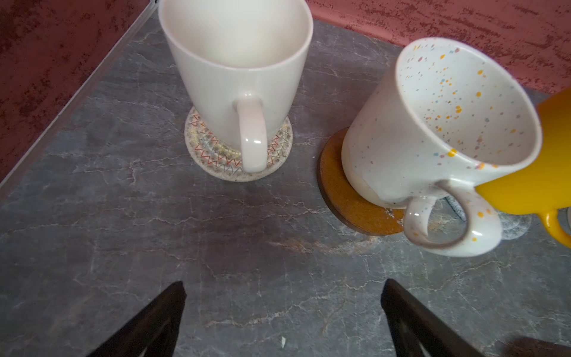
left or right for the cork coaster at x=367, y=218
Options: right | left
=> right
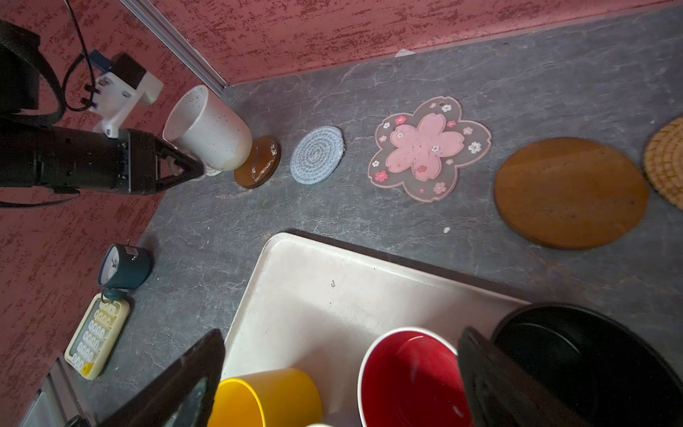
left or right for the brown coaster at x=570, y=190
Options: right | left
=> right
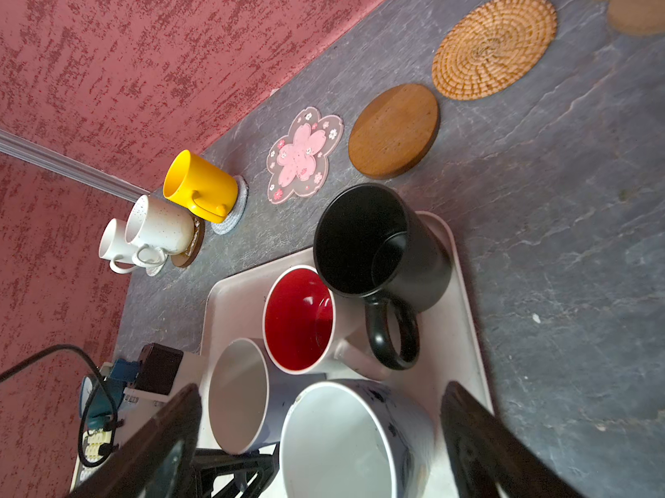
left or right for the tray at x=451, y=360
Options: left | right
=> right
